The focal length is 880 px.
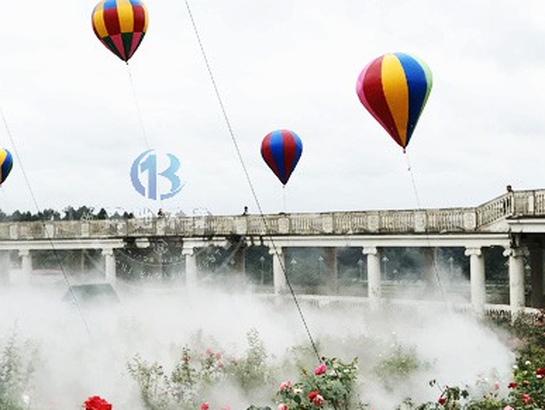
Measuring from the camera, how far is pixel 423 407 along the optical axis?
483 inches

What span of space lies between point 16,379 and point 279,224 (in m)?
20.5

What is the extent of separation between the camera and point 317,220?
32841 millimetres

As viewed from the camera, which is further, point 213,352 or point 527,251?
point 527,251

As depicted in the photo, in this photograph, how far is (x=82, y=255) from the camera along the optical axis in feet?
159

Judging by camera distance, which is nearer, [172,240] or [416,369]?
[416,369]

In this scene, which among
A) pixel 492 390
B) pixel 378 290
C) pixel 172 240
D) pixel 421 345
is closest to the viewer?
pixel 492 390

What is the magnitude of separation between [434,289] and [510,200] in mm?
7141

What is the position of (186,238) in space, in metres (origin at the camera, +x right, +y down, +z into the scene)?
(-3.61, 1.43, 36.88)

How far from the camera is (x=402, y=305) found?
27973 mm

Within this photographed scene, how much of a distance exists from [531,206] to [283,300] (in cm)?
891

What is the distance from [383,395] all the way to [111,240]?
26005 mm

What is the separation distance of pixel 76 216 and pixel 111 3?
4809cm

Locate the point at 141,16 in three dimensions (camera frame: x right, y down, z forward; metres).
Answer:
(-3.53, -5.08, 23.61)

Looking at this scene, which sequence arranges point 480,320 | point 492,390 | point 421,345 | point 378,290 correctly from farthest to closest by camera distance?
point 378,290 > point 480,320 > point 421,345 > point 492,390

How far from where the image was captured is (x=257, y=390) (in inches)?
607

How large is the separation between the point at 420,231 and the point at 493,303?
12.7 ft

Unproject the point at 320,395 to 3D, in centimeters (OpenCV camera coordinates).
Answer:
(48, 194, 909)

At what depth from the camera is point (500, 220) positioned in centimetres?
2766

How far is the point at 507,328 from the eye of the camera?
2389 centimetres

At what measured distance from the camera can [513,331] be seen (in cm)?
2347

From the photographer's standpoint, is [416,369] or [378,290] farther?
[378,290]

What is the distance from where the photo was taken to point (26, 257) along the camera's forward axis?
43.3 metres
